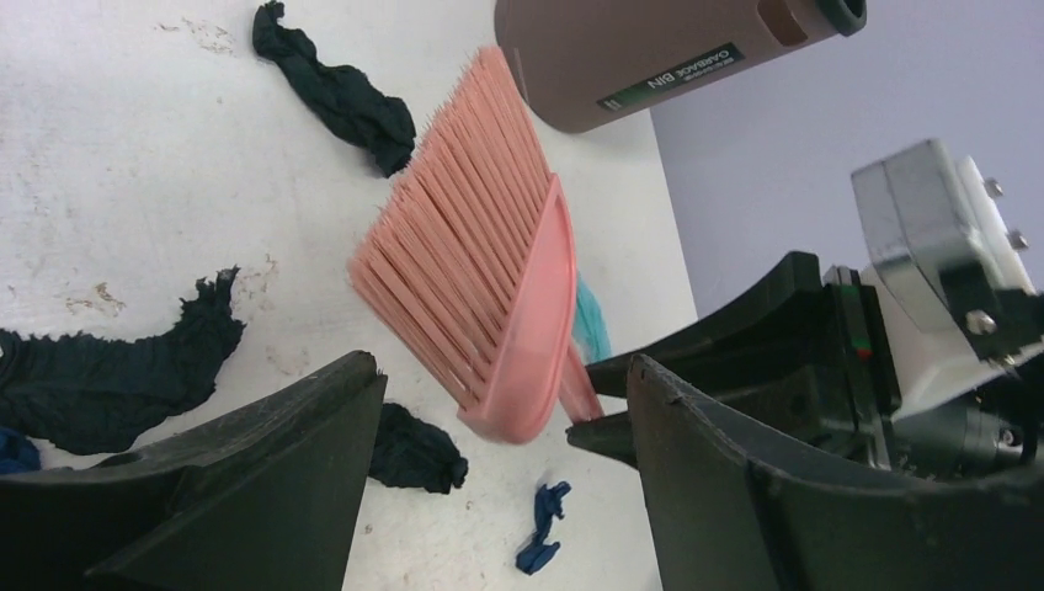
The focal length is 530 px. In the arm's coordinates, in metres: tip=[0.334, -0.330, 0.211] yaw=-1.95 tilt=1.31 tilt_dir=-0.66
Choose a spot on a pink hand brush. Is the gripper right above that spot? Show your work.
Pink hand brush: pixel (462, 267)
Going straight down, the gripper lands at: (443, 372)
Error right in the image ≈ 0.002 m
Error up in the image ≈ 0.035 m
Image right, in the arm's axes = (cos(yaw), sin(yaw)) = (cos(-1.95), sin(-1.95)) = (-0.370, -0.929)
Image up, in the arm's axes = (-sin(yaw), cos(yaw)) = (0.929, -0.370)
Move = error right * image right + error up * image up = 0.002 * (-0.370, -0.929) + 0.035 * (0.929, -0.370) = (0.032, -0.015) m
Goal = tip + move = (0.334, -0.330) + (0.032, -0.015) = (0.366, -0.345) m
Length of the move = sqrt(0.032^2 + (-0.015)^2) = 0.035 m
Lined up (within 0.02 m)? 0.035 >= 0.02, so no
